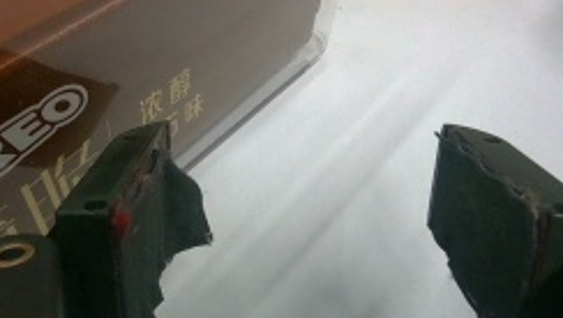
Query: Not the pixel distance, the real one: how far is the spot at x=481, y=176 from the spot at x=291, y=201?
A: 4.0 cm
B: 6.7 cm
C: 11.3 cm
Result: B
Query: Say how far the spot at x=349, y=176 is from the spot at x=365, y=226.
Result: 1.7 cm
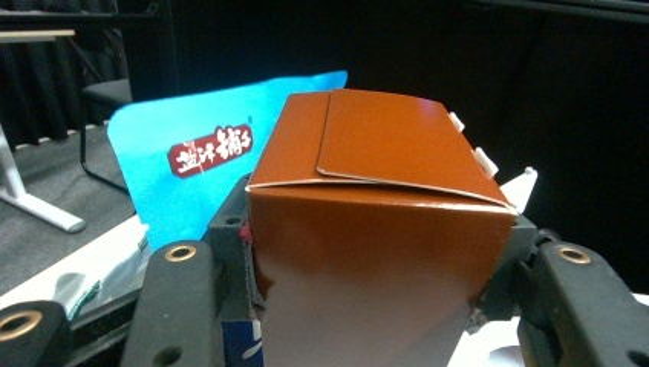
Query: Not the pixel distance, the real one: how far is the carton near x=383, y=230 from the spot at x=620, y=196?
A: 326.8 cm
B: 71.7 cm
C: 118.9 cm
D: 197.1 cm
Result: C
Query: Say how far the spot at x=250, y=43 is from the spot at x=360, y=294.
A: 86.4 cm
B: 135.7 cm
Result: B
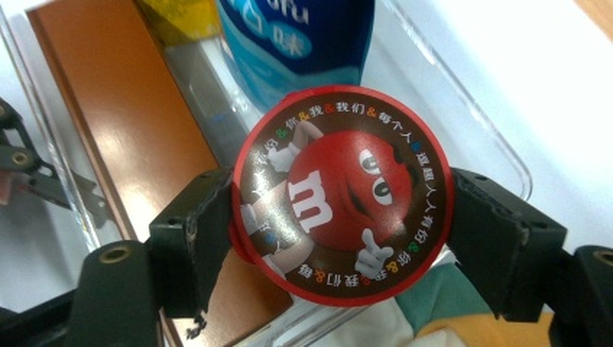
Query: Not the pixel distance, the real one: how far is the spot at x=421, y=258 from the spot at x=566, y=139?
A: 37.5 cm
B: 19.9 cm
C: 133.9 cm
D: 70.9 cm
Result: B
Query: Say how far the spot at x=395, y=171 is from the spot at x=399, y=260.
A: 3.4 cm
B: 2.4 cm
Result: B
